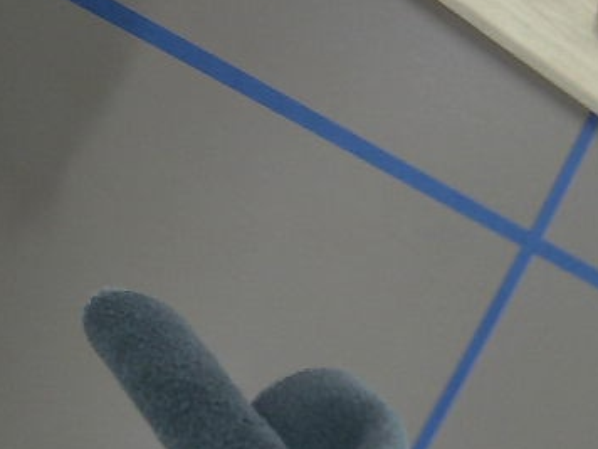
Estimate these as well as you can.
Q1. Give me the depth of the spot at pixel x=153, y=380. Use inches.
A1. 6.1 inches

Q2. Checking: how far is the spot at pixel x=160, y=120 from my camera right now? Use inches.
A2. 14.9 inches

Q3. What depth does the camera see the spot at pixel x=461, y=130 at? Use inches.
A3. 17.0 inches

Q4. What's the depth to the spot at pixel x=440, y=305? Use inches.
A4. 17.8 inches

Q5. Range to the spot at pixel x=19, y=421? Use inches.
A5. 15.1 inches

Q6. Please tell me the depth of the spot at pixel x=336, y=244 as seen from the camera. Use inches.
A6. 16.6 inches

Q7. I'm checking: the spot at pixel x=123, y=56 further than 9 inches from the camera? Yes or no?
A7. yes

